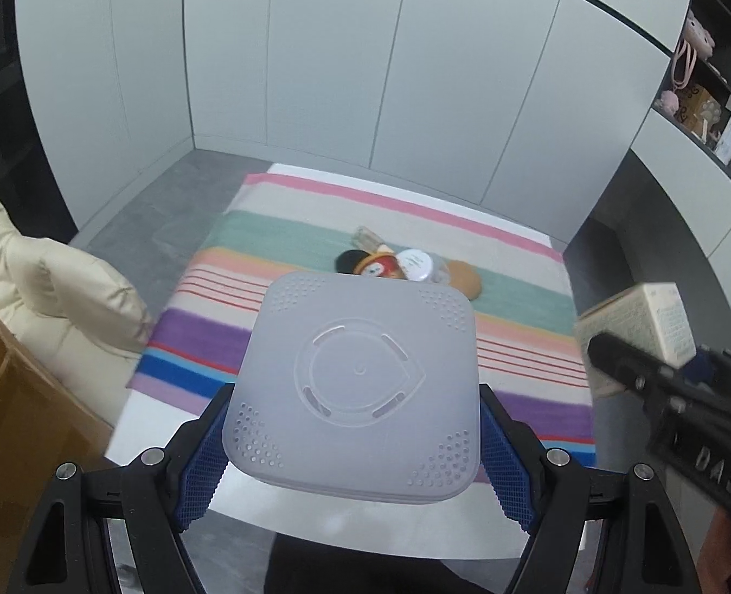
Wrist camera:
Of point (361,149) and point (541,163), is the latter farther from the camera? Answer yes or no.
no
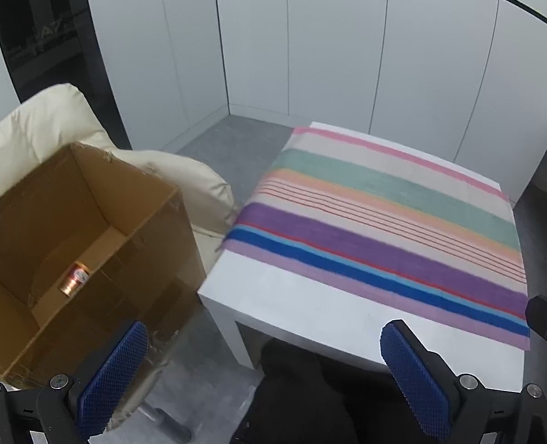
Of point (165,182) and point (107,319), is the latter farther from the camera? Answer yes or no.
no
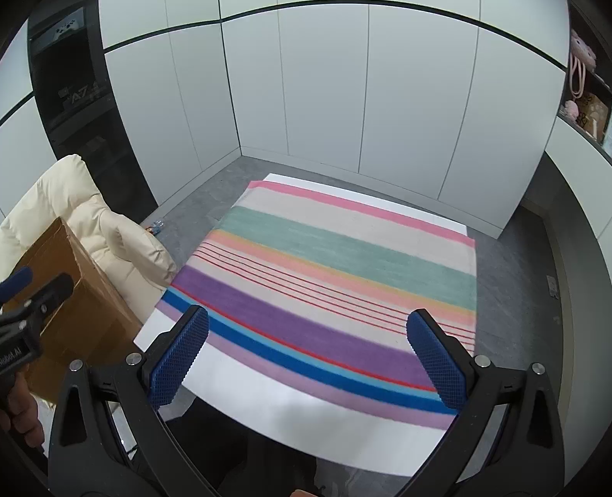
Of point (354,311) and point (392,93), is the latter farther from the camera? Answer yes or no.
yes
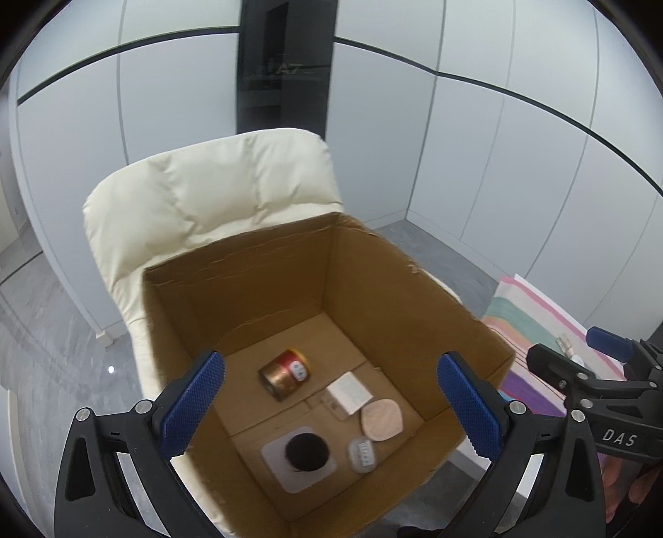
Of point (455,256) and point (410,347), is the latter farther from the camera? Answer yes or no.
no
